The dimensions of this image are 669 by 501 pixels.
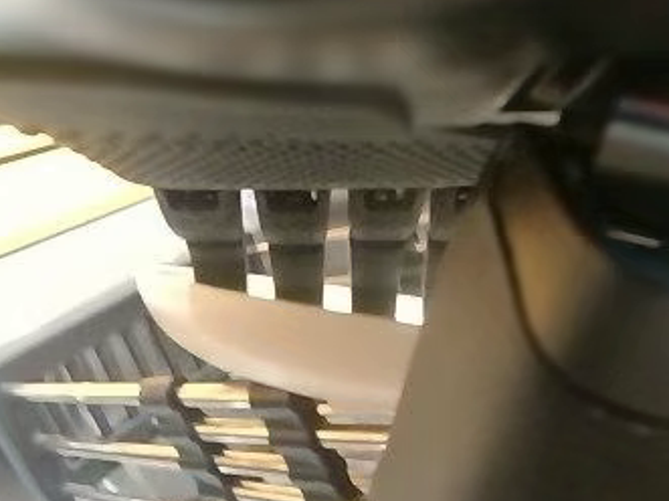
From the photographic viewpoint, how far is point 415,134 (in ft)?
0.22

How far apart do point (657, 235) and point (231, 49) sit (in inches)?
1.53

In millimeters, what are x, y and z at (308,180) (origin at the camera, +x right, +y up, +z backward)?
(-3, 9, -83)

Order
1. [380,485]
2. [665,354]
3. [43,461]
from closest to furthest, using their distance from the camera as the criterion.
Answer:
[665,354] < [380,485] < [43,461]

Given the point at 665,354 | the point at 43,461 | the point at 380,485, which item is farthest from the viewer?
the point at 43,461

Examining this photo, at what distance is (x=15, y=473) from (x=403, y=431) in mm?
326

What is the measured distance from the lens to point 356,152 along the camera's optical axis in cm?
7.2

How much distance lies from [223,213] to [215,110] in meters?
0.07

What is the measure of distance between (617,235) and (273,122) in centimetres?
3.6

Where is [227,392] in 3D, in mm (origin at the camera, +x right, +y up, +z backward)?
(-36, -47, -201)

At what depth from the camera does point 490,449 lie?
0.185 ft

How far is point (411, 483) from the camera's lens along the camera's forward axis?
66mm

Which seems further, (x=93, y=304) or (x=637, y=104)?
(x=93, y=304)

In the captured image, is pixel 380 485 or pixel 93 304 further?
pixel 93 304

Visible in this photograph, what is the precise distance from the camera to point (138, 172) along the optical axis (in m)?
0.09

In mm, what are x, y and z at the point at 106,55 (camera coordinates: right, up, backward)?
(-20, 16, -58)

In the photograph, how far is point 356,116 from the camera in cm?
6.3

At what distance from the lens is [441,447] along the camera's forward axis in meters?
0.06

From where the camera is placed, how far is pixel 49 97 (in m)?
0.07

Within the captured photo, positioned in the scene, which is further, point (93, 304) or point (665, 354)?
point (93, 304)

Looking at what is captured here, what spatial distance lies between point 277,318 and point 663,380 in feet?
0.34

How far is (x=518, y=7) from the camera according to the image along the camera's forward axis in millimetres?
50

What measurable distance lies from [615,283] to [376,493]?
0.140ft
